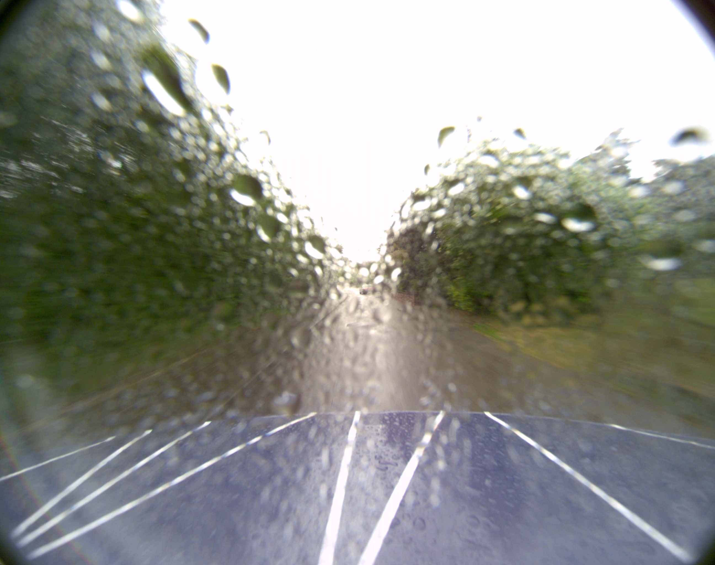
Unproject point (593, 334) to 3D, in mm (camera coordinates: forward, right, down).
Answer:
(5611, 5250, 1098)

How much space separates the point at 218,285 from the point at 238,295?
139 centimetres

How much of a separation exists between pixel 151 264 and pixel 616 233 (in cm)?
1025

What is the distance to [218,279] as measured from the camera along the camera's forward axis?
6.77 m

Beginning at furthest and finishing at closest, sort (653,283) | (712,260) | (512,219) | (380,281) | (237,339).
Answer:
(380,281) → (712,260) → (237,339) → (512,219) → (653,283)

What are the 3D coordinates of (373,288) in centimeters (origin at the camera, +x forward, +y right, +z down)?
(3837, 222, 43)

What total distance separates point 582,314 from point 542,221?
10.0 ft

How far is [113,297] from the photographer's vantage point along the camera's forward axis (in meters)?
3.97

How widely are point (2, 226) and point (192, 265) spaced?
2560mm

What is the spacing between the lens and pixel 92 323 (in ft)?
12.0

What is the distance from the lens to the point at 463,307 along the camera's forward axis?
8898 millimetres

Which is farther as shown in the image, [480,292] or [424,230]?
[424,230]

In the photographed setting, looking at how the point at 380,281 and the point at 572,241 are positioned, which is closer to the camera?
the point at 572,241

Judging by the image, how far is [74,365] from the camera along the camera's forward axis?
322 centimetres

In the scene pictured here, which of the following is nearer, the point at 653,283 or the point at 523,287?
the point at 653,283

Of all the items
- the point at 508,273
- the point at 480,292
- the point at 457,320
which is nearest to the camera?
the point at 508,273

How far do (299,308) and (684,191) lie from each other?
2736 centimetres

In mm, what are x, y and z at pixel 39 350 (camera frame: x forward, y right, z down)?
(3411, -4336, 889)

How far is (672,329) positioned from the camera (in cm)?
354

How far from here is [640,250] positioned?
6246 mm

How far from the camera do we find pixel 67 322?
3.52 meters

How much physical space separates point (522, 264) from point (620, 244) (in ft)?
6.79

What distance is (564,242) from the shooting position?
21.5ft
